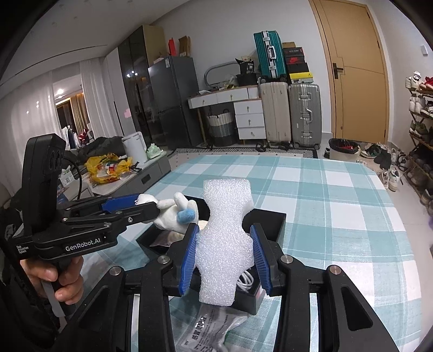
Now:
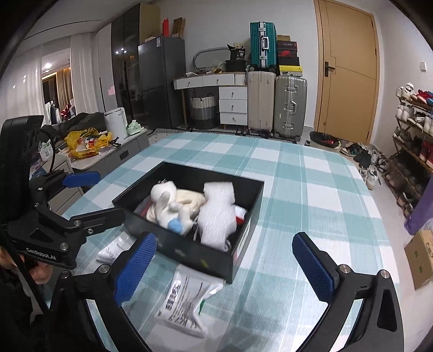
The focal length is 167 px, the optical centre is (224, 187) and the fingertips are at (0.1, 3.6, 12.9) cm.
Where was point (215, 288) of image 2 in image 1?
[239, 320]
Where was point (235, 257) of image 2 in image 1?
[258, 294]
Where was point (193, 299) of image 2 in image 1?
[218, 330]
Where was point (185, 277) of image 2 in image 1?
[211, 311]
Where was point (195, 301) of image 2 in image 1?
[220, 332]
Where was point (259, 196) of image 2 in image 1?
[282, 228]
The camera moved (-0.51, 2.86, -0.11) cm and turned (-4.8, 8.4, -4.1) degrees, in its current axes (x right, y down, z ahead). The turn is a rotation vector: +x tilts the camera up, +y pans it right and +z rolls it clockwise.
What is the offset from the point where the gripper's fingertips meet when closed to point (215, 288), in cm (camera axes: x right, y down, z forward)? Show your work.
Same point in image 1: (239, 320)
Lens distortion: too large to triangulate
Estimated depth: about 15.9 cm
Right of the camera: about -1.0 cm
Down from the camera: about 11.1 cm
From the fingertips = (right, down, depth) - fingertips = (-1.0, 11.1, 15.9) - (0.1, 3.6, 12.9) = (-1.1, 7.5, 3.0) cm
Between the fingers? no
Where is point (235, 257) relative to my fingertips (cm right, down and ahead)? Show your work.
Same point in image 1: (258, 294)
Lens distortion: too large to triangulate
Estimated depth: about 14.6 cm
Right of the camera: about 1.0 cm
Down from the camera: about 6.5 cm
From the fingertips = (right, down, depth) - fingertips = (1.0, 6.5, 14.6) - (0.1, 3.6, 12.9) = (0.9, 2.9, 1.7) cm
Between the fingers? no
